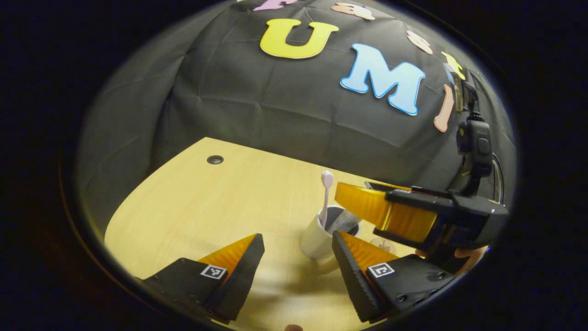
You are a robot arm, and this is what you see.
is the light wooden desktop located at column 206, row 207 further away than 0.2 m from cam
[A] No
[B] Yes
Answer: B
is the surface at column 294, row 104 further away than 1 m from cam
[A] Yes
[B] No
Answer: B
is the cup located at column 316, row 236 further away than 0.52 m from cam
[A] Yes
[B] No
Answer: B
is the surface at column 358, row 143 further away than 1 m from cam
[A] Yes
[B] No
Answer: B
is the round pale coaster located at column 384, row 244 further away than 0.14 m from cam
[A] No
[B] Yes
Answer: B
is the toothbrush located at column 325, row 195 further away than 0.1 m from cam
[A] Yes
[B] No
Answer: A
